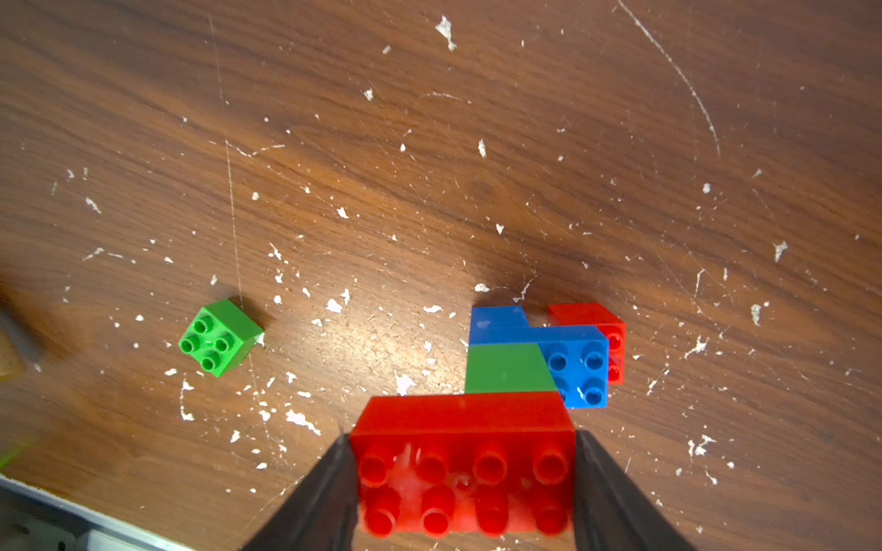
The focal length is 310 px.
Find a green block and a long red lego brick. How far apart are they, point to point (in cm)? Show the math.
Green block: pixel (218, 339), depth ≈ 18.9 cm
Long red lego brick: pixel (466, 462), depth ≈ 8.3 cm
Offset in the image plane ≈ 14.9 cm
Depth offset = 18.9 - 8.3 = 10.6 cm
Distance = √(offset in the image plane² + depth offset²) = √(14.9² + 10.6²) = 18.3 cm
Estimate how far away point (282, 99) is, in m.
0.181
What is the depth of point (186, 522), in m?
0.242
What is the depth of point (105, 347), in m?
0.218
